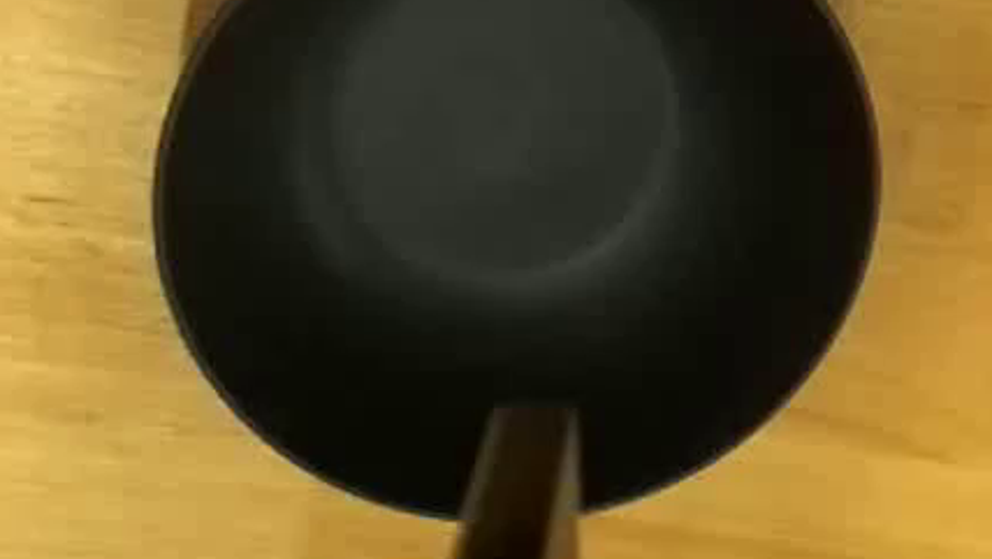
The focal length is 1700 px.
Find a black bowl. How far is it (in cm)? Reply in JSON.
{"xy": [508, 142], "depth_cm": 46.5}
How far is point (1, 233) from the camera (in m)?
0.452
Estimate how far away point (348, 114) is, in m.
0.452
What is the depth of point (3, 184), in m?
0.446
